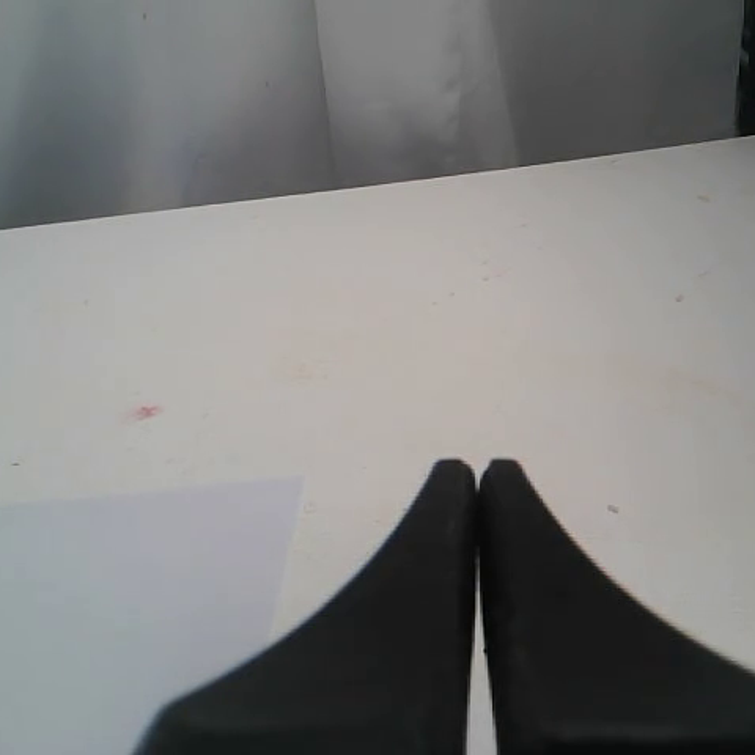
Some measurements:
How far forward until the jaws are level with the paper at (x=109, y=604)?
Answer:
0.172 meters
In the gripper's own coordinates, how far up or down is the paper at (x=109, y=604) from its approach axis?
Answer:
down by 0.145 meters
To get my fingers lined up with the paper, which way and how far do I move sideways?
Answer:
left by 0.150 meters
